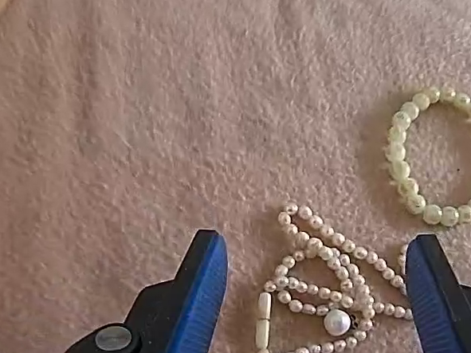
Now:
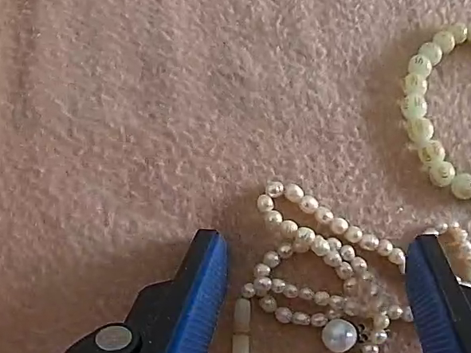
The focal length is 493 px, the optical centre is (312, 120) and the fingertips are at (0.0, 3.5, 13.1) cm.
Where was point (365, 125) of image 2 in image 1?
[358, 165]
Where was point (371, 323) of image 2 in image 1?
[361, 314]
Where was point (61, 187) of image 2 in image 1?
[122, 200]
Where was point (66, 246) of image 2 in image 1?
[126, 246]
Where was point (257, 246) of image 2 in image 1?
[277, 251]
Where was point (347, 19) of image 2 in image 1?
[345, 81]
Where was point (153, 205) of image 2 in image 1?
[196, 217]
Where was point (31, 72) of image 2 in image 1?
[94, 106]
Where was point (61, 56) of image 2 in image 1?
[119, 95]
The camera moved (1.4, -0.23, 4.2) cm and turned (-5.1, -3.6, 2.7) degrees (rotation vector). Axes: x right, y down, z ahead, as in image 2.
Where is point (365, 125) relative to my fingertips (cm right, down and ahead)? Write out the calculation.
In image 1: (358, 165)
Lens distortion: small
Without the rotation = (358, 165) rotated by (5.1, 3.6, -2.7) degrees = (390, 118)
Parallax in x = 390 - 365 = 25 px
Pixels from centre = 390 - 312 = 78 px
Depth = (focal length * move right - pixels from centre * move ahead) / parallax = (493 * 1.4 - 78 * 4.2) / 25 = (690.2 - 327.6) / 25 = 362.6 / 25 = 14.5 cm
Right of the camera = (x - centre x) * depth / focal length = (365 - 312) * 14.5 / 493 = 1.6 cm
Down from the camera = (y - centre y) * depth / focal length = (125 - 120) * 14.5 / 493 = 0.1 cm
Offset = (right, down, depth) - fingertips = (1.6, 0.1, 14.5) - (0.0, 3.5, 13.1) = (1.6, -3.4, 1.4) cm
Is that point where the fingertips would close? no
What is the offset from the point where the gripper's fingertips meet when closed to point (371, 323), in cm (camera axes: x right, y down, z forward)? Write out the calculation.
In image 1: (361, 314)
Lens distortion: noticeable, but triangulation still works here
Without the rotation = (361, 314) rotated by (5.1, 3.6, -2.7) degrees = (398, 263)
Parallax in y = 263 - 323 = -60 px
Pixels from centre = 263 - 120 = 143 px
Depth = (focal length * move down - pixels from centre * move ahead) / parallax = (493 * (-0.23) - 143 * 4.2) / (-60) = (-113.39 - 600.6) / (-60) = -713.99 / (-60) = 11.9 cm
Right of the camera ~ 1.5 cm
Down from the camera ~ 5.2 cm
Offset = (right, down, depth) - fingertips = (1.5, 5.2, 11.9) - (0.0, 3.5, 13.1) = (1.5, 1.7, -1.2) cm
Is that point where the fingertips would close? maybe
